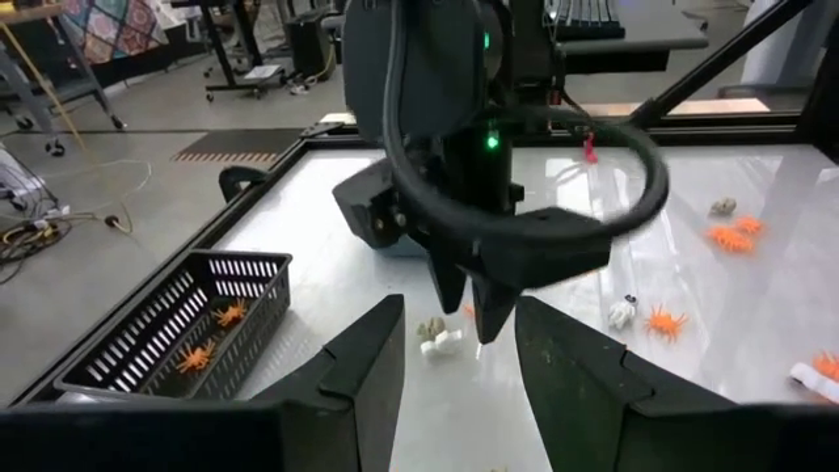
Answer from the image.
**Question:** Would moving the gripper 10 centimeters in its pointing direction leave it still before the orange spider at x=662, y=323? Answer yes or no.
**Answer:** Yes

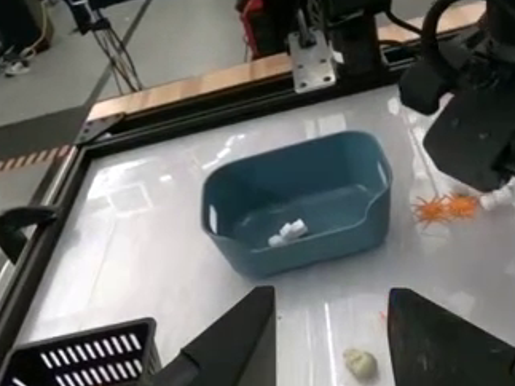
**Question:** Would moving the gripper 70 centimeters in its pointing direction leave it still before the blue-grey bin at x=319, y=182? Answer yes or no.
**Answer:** No

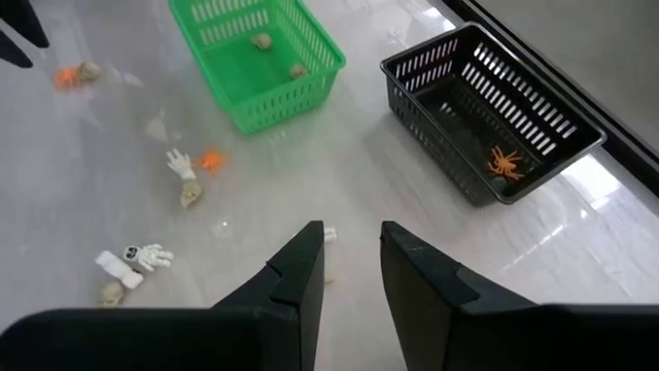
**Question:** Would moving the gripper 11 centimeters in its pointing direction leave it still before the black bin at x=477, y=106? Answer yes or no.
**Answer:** Yes

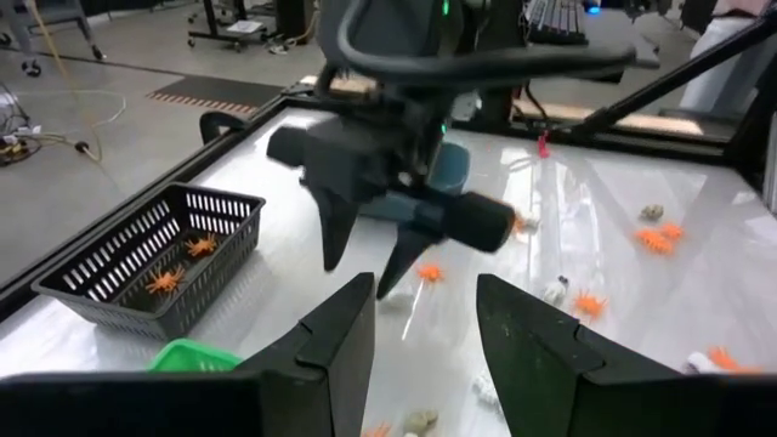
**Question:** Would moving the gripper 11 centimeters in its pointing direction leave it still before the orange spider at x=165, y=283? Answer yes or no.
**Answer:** Yes

